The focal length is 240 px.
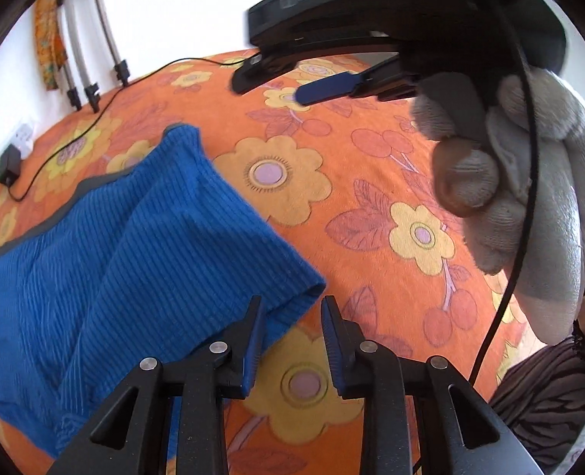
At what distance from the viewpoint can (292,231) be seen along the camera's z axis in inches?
6.51

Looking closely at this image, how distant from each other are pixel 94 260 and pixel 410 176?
28.7 centimetres

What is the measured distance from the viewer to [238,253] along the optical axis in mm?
141

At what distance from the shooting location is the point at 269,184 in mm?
184

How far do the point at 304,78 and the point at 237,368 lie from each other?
1.238 feet

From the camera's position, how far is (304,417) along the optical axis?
0.347ft

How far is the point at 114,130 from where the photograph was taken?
21.5cm

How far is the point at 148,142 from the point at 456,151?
0.263 metres

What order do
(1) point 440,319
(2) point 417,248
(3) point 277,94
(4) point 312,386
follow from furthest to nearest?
(3) point 277,94 → (2) point 417,248 → (1) point 440,319 → (4) point 312,386

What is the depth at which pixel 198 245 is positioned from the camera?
0.141 m

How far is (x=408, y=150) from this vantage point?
237 mm

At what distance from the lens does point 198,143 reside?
0.177 meters

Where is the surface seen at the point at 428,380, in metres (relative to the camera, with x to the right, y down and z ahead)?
(0.044, 0.046, 0.056)

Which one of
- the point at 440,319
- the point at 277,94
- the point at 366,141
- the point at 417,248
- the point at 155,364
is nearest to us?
the point at 155,364

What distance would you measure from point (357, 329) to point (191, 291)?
0.313 ft

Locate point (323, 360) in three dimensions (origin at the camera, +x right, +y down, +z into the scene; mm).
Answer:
(18, 72, 124)

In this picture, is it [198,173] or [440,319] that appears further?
[198,173]

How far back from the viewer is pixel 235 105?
0.801 feet

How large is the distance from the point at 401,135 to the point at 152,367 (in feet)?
1.038

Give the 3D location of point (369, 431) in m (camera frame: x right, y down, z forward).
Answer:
(0.020, 0.050, 0.043)

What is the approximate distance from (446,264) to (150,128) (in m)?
0.333

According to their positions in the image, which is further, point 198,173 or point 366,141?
point 366,141
